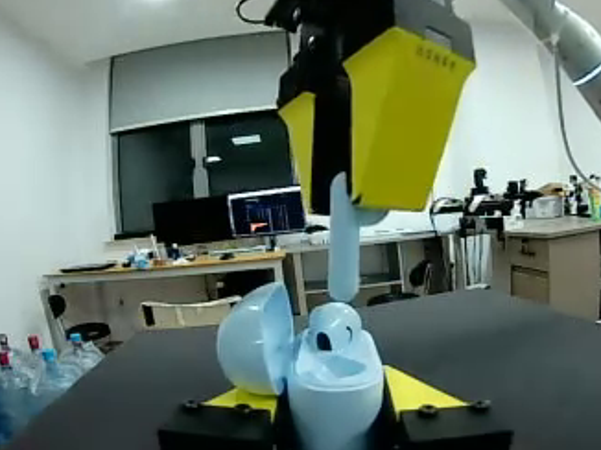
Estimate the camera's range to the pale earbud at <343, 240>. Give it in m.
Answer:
The distance from the camera to the pale earbud at <343, 240> is 0.09 meters.
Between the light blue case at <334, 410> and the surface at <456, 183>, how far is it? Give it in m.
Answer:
The direct distance between the surface at <456, 183> and the light blue case at <334, 410> works out to 3.11 meters.
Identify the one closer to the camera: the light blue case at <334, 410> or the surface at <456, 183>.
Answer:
Checking the light blue case at <334, 410> against the surface at <456, 183>, the one with less depth is the light blue case at <334, 410>.
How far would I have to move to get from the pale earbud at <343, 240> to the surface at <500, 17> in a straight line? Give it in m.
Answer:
The distance separating the pale earbud at <343, 240> and the surface at <500, 17> is roughly 3.61 meters.
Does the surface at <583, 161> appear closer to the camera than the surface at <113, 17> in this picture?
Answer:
no
